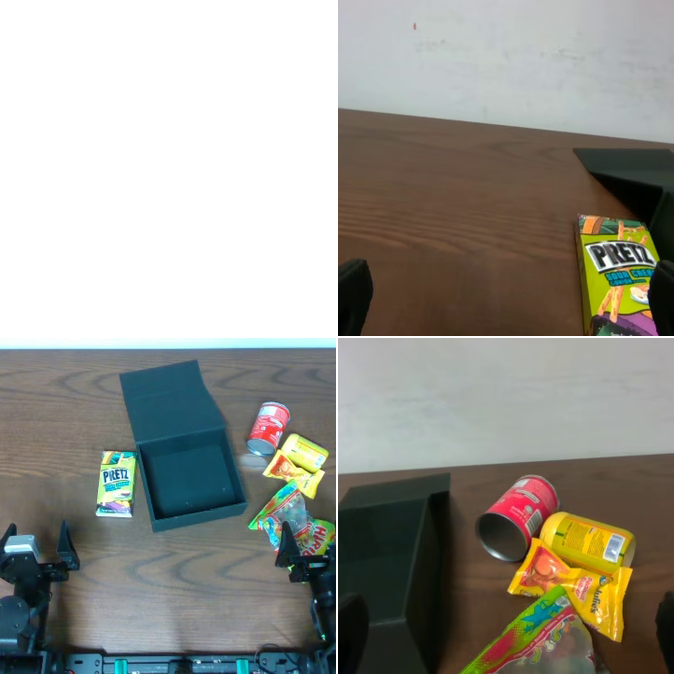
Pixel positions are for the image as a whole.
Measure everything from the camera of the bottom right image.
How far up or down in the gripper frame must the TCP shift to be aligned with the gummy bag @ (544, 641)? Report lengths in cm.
Down: 12.2 centimeters
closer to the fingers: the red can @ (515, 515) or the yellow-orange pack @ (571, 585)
The yellow-orange pack
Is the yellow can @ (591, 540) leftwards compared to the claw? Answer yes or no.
No
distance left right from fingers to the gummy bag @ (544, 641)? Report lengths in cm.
Right: 2.8 centimeters
